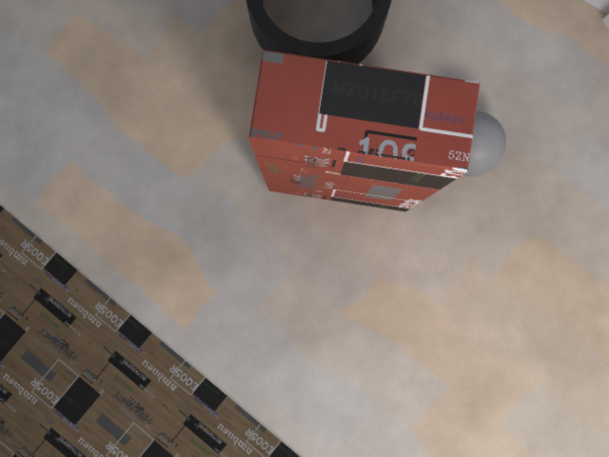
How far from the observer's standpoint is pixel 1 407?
1291 millimetres

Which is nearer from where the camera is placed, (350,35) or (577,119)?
(350,35)

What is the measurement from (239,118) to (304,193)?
7.2cm

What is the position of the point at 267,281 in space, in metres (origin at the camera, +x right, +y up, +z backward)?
(-0.025, -0.035, -0.503)

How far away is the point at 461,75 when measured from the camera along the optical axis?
0.513 meters

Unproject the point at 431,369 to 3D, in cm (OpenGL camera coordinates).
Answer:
(8.4, -9.4, -49.9)

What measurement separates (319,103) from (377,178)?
0.230 ft

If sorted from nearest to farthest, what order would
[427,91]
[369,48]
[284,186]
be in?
[427,91], [284,186], [369,48]

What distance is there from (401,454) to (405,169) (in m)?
0.239

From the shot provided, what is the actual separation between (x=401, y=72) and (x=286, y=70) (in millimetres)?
48

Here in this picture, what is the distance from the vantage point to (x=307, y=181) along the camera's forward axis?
0.425 meters

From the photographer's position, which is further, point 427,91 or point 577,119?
point 577,119

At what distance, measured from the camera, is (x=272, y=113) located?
1.038 feet

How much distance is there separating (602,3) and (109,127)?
344 millimetres

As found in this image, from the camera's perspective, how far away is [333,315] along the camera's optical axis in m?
0.502

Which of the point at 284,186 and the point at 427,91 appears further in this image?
the point at 284,186

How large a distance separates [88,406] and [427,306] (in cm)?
94.5

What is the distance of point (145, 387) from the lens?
1294mm

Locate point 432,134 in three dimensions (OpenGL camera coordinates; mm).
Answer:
(54, 39, -316)

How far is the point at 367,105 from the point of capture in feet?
1.039

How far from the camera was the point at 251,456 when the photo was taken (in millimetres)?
1287

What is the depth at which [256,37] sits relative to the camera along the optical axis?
507mm

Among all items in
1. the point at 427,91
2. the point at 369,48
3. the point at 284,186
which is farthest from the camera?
the point at 369,48
